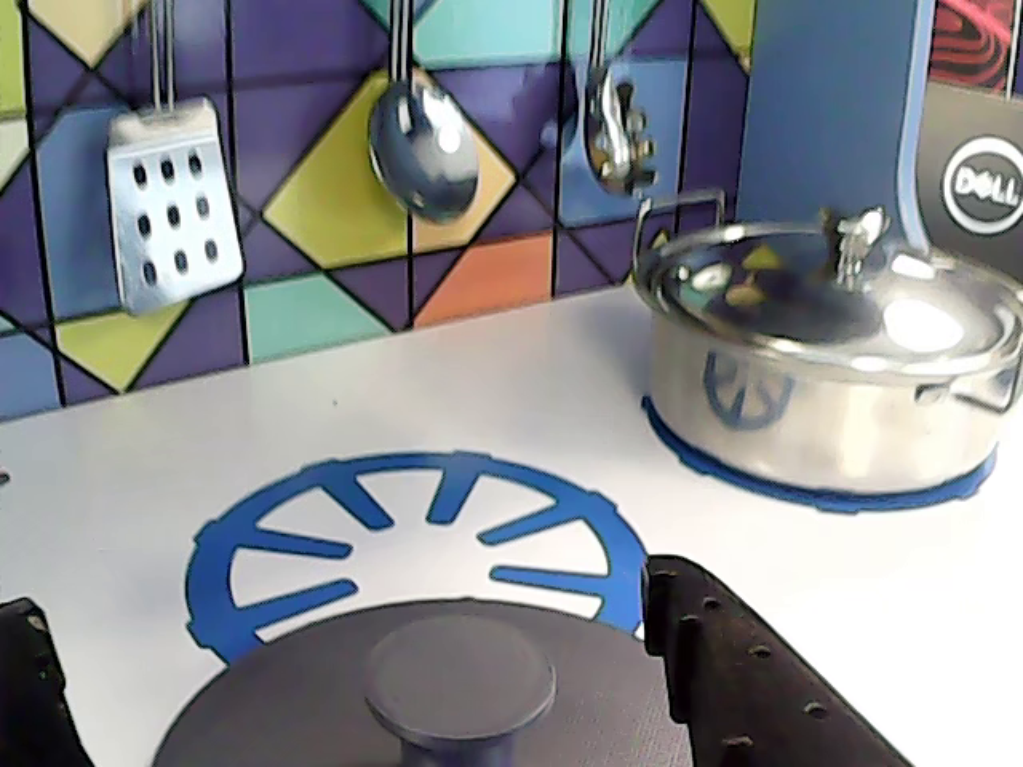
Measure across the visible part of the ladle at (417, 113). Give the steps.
Real size ≈ 2.7 cm
Endpoints: (370, 134), (452, 98)
Apparent size = √((452 − 370)² + (134 − 98)²) = 90 px
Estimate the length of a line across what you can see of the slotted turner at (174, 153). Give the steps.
Real size ≈ 3.0 cm
Endpoints: (108, 161), (220, 149)
Apparent size = √((220 − 108)² + (161 − 149)²) = 113 px
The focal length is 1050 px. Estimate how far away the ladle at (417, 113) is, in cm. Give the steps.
Depth = focal length × real size / apparent size = 1050 × 2.7 / 90 = 31.5 cm
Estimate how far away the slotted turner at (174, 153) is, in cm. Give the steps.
Depth = focal length × real size / apparent size = 1050 × 3.0 / 113 = 27.9 cm
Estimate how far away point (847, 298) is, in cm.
27.1
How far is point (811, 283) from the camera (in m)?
0.280
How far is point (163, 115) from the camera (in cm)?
26.9
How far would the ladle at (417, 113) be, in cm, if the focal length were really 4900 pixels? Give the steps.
Depth = focal length × real size / apparent size = 4900 × 2.7 / 90 = 147.0 cm
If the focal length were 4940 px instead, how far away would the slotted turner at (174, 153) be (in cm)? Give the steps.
Depth = focal length × real size / apparent size = 4940 × 3.0 / 113 = 131.2 cm
